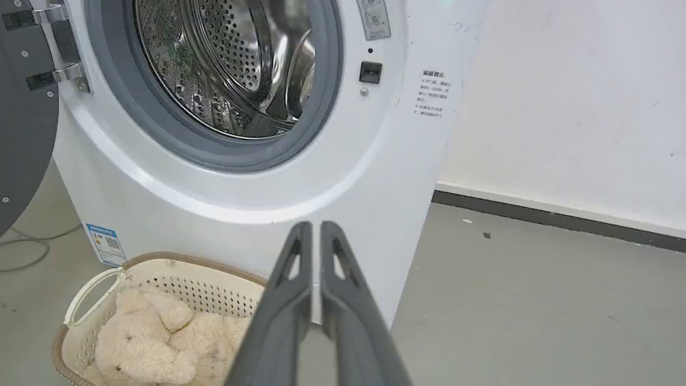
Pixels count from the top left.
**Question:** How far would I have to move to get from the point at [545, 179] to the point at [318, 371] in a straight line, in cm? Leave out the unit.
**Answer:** 73.1

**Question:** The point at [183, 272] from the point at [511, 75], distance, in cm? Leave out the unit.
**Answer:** 79.2

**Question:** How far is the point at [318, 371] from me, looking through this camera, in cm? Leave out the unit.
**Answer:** 59.7

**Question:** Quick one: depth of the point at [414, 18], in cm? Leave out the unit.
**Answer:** 35.1

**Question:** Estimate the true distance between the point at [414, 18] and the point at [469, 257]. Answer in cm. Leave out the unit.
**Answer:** 67.2

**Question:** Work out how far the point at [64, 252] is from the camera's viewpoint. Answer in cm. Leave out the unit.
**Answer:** 76.9

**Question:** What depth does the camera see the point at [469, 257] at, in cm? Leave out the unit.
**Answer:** 89.3

